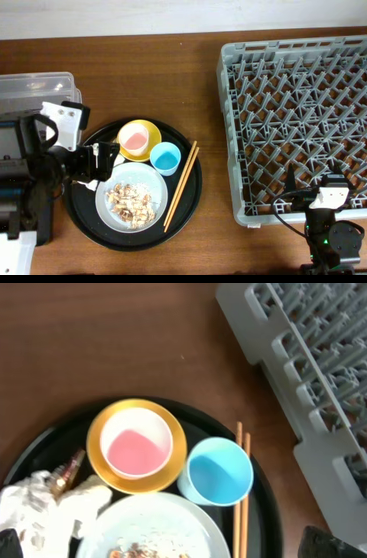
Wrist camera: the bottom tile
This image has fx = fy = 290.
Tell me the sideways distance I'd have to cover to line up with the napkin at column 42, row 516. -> Left by 13.0 centimeters
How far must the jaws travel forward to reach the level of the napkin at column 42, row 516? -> Around 17.3 centimeters
